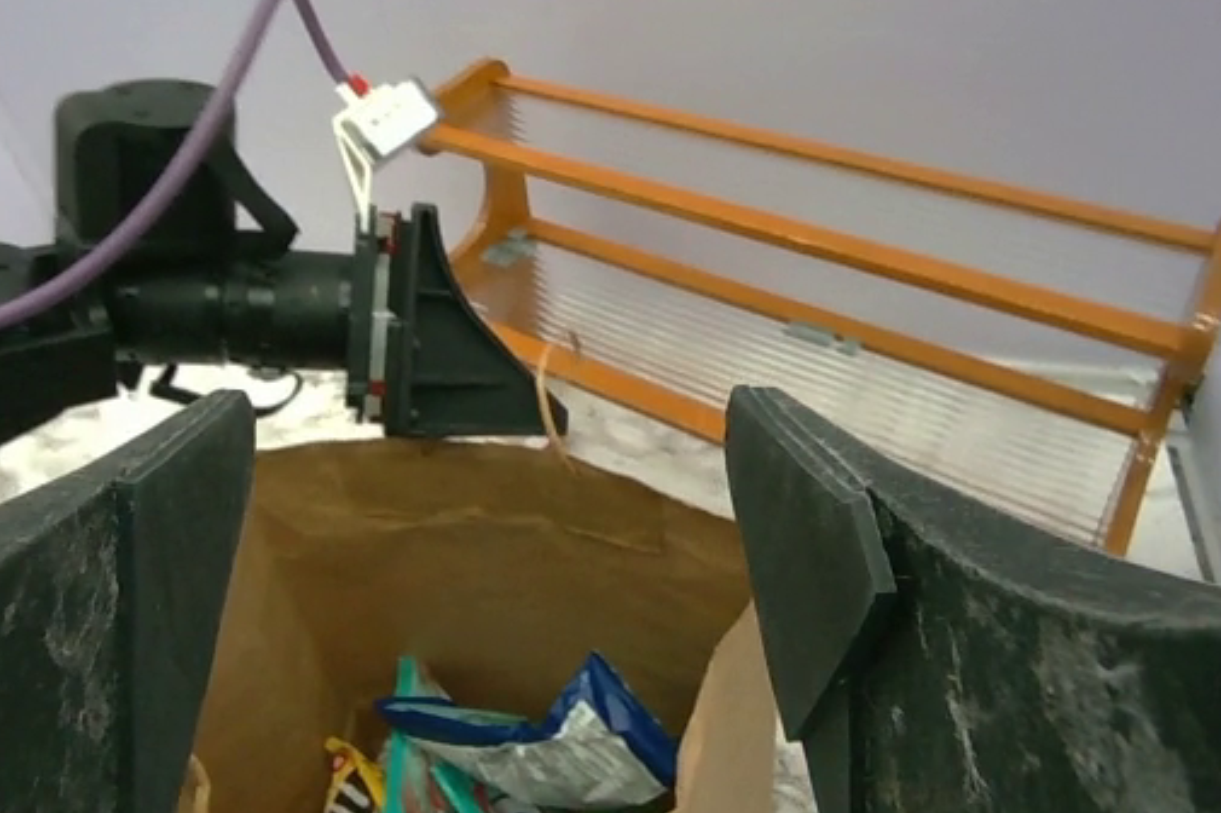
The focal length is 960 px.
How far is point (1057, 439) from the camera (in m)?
0.575
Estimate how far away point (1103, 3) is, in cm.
63.2
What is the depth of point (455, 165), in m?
0.873
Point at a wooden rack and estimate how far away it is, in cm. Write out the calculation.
Position in the image: (475, 100)
Edges: (469, 234), (1187, 388)
Span in the image = sqrt((1187 - 469)**2 + (388 - 234)**2) = 734 px
Actual span ~ 48.9 cm
Distance from the camera = focal length * actual span / span in the image = 960 * 48.9 / 734 = 64.0 cm
